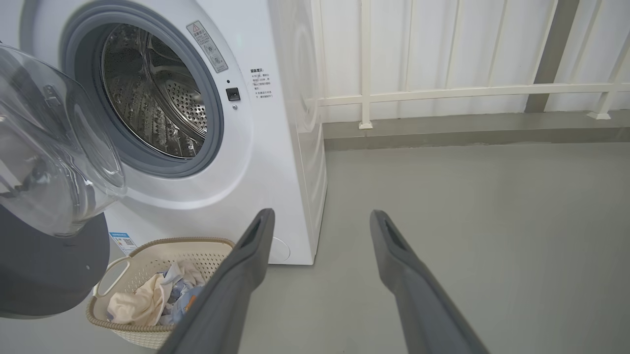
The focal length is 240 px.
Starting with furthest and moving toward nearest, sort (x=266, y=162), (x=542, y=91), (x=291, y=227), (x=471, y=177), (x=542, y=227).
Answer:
(x=542, y=91) → (x=471, y=177) → (x=542, y=227) → (x=291, y=227) → (x=266, y=162)

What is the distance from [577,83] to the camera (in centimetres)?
98.6

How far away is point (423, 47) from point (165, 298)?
125.9cm

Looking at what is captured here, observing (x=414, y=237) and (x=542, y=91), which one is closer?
(x=414, y=237)

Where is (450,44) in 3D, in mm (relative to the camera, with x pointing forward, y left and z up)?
(1034, -588, 558)

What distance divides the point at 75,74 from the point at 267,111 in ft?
1.225

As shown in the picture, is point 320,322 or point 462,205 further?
point 462,205

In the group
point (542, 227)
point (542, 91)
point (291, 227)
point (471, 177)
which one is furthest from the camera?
point (542, 91)

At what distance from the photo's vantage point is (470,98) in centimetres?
119.6

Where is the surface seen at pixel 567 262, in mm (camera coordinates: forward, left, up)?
(537, -586, -200)

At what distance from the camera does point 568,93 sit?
1.083 m

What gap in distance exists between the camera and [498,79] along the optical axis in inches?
42.44

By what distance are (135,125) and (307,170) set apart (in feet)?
1.342

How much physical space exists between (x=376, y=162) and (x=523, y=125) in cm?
68.0

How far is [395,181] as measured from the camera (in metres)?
0.922

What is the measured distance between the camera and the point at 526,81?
106.7 cm

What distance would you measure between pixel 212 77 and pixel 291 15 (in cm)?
18.1

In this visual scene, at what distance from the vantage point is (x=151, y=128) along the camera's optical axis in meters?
0.581

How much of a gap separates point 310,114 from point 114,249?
0.734 metres

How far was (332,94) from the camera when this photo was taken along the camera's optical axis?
1200mm

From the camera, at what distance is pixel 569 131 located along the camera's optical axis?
38.61 inches

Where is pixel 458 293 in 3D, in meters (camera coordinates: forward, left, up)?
(0.516, -0.310, -0.251)

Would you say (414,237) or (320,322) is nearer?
(320,322)
